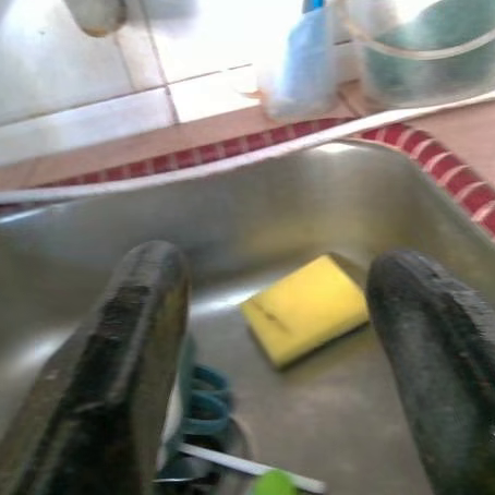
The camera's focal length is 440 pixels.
Input: How much jaw opening does the yellow sponge at pixel x=315, y=304 require in millimeters? Digits only.
Output: 94
Input: What distance is the yellow sponge at pixel x=315, y=304 from the camera at in millimeters? Digits only.
Output: 368
